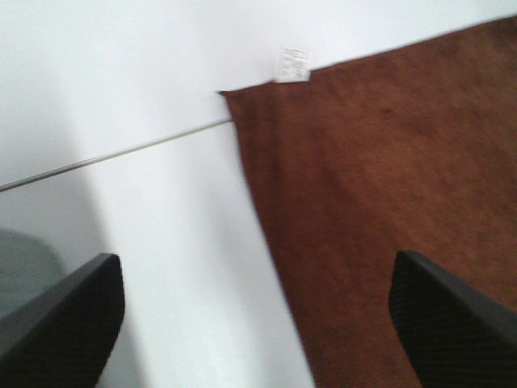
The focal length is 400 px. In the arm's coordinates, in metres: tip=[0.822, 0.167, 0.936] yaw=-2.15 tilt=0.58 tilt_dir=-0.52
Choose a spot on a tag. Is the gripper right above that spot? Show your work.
Tag: pixel (293, 65)
Spot straight below the gripper: (260, 270)
Error right in the picture ~ 0.027 m
Error up in the picture ~ 0.181 m
Picture right, in the arm's axes = (cos(yaw), sin(yaw)) = (cos(-2.15), sin(-2.15)) = (-0.547, -0.837)
Picture up, in the arm's axes = (-sin(yaw), cos(yaw)) = (0.837, -0.547)
Move = error right * picture right + error up * picture up = 0.027 * (-0.547, -0.837) + 0.181 * (0.837, -0.547) = (0.137, -0.122) m
New position = tip + move = (0.822, 0.167) + (0.137, -0.122) = (0.959, 0.045) m
Distance to move = sqrt(0.137**2 + (-0.122)**2) = 0.183 m
Lined up (within 0.02 m)? 0.183 >= 0.02, so no
